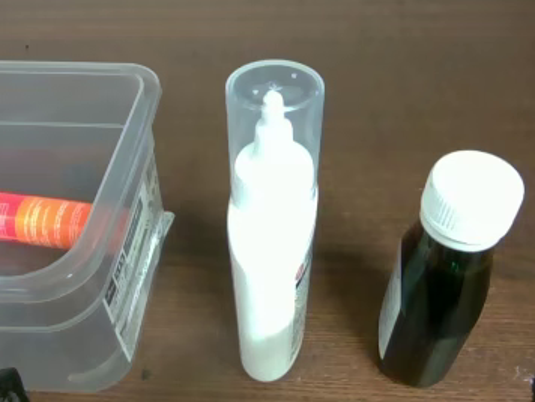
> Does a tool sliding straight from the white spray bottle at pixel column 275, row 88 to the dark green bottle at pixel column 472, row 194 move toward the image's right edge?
Yes.
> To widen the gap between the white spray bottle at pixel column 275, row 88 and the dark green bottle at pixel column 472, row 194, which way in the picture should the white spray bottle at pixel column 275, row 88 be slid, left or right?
Left.
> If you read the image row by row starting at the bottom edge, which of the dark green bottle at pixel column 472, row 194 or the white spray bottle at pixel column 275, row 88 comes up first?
The dark green bottle.
